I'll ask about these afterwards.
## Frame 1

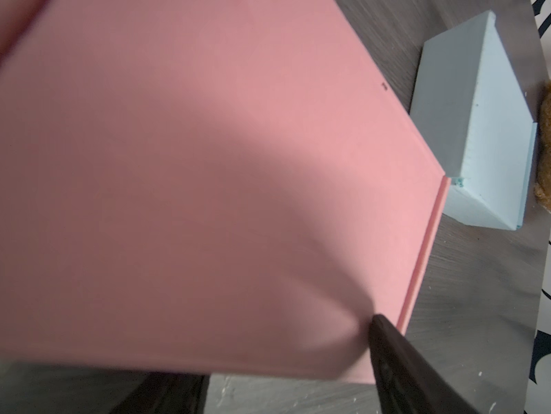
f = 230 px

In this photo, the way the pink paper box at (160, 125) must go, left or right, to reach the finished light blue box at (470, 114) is right.
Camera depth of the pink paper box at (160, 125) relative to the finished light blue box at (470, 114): closer.
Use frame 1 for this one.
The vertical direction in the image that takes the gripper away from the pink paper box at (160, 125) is down.
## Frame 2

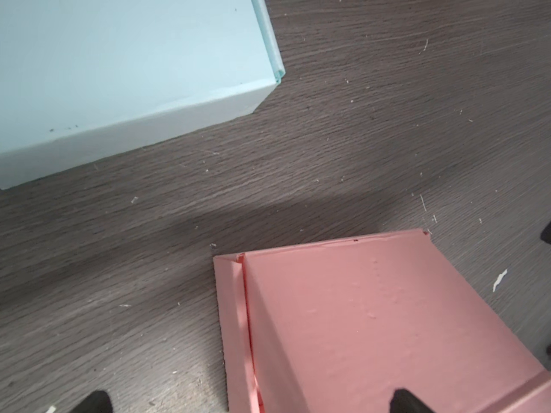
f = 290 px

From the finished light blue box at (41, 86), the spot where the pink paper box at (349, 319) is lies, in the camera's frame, 131 mm to the right, 92 mm down and 27 mm forward.
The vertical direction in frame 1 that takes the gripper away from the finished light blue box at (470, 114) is down.
